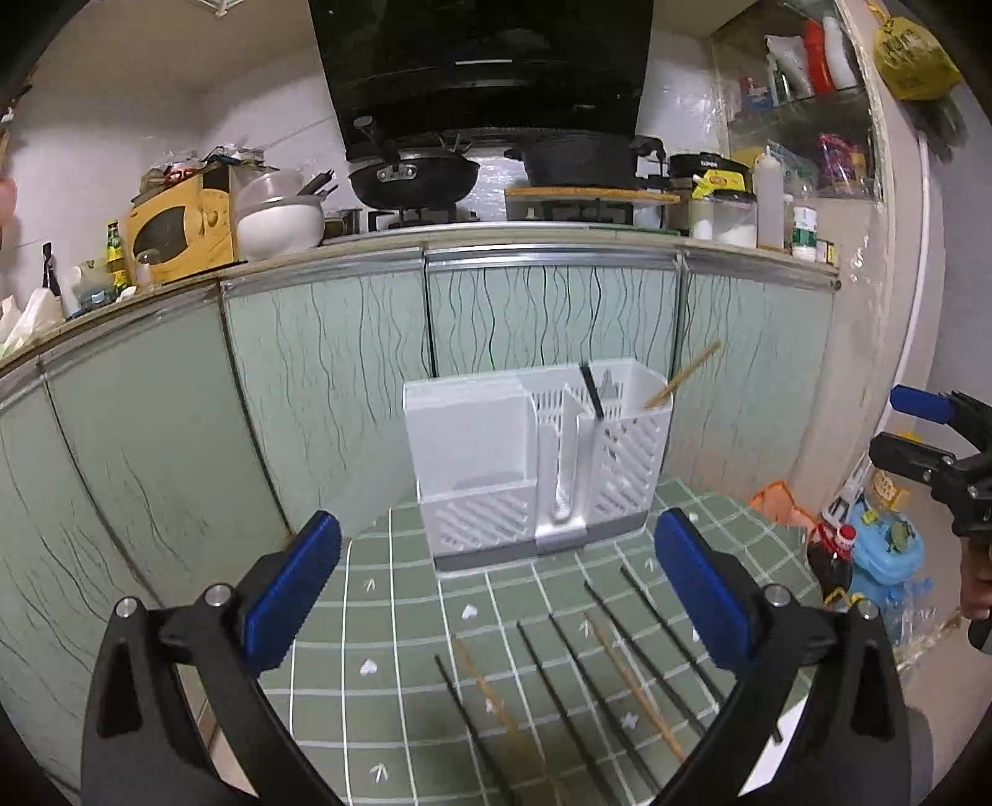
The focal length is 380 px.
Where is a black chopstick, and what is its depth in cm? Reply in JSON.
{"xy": [614, 726], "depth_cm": 20.7}
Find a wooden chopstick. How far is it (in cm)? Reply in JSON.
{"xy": [656, 398], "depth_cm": 33.7}
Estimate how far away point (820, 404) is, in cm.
67.0
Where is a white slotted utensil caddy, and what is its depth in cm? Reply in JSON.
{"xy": [518, 469], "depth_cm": 33.5}
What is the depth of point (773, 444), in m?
0.735
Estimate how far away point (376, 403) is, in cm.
72.1
